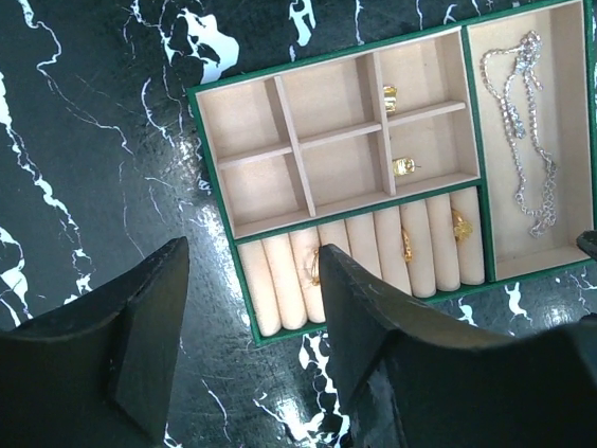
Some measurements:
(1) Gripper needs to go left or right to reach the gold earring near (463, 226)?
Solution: right
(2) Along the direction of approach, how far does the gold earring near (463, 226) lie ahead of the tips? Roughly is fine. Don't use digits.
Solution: six centimetres
